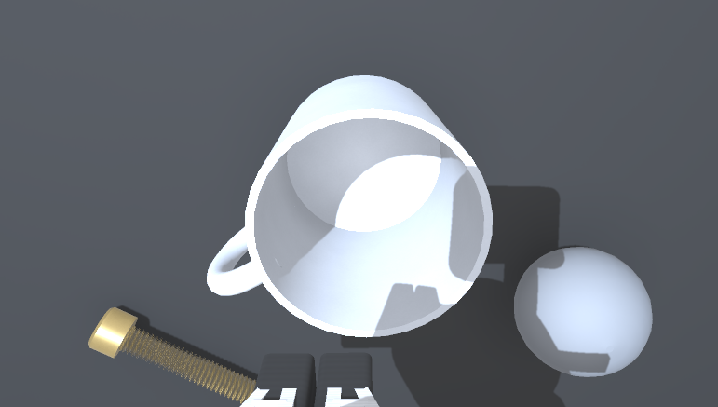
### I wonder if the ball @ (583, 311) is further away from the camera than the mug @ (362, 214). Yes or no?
no

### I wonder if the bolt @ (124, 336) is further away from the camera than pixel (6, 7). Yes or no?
yes

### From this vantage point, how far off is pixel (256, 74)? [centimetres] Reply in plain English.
Relative to the camera, pixel (256, 74) sits at a depth of 25.5 centimetres.

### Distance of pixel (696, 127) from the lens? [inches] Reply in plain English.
Pixel (696, 127) lies at roughly 10.5 inches from the camera.

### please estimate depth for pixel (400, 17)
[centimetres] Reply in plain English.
The depth of pixel (400, 17) is 24.7 centimetres.

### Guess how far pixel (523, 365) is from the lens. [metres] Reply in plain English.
The camera is separated from pixel (523, 365) by 0.319 metres.

